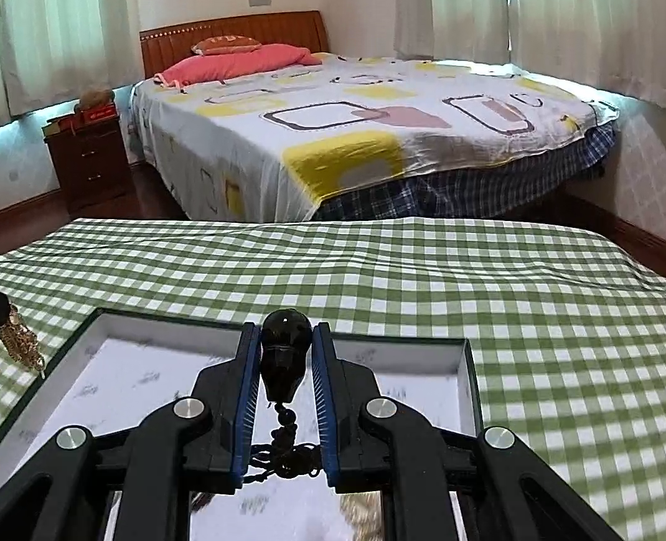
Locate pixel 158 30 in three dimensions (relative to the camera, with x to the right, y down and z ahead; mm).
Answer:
(-1084, -1536, 1917)

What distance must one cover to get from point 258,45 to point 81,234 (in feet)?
6.257

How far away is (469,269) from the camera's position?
1.397 feet

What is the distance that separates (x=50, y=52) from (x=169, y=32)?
0.797 metres

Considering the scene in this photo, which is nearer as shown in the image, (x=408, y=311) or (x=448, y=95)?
(x=408, y=311)

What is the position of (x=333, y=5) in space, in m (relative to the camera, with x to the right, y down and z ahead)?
(0.063, -1.926, 2.330)

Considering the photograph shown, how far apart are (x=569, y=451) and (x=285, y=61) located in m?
2.249

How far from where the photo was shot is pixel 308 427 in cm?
25.9

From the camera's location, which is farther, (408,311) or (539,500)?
(408,311)

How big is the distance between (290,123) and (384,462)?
0.730m

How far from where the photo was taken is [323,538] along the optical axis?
0.619 ft

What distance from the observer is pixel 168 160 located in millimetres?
1322

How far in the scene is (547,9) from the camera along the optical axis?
3.722ft

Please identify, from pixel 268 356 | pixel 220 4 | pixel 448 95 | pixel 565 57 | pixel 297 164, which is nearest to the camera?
pixel 268 356

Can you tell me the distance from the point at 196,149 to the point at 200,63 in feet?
4.299

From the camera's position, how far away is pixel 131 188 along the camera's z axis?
199.5 cm

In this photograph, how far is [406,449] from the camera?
0.217 feet

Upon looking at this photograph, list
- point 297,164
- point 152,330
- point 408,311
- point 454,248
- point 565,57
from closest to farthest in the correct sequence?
point 152,330, point 408,311, point 454,248, point 297,164, point 565,57

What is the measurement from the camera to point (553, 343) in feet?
1.013

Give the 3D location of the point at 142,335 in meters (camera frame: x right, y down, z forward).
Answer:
(-0.176, 0.064, 0.324)

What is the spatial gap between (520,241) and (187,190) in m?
1.026

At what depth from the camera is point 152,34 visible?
1.900 meters

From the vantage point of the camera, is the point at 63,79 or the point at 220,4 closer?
the point at 63,79
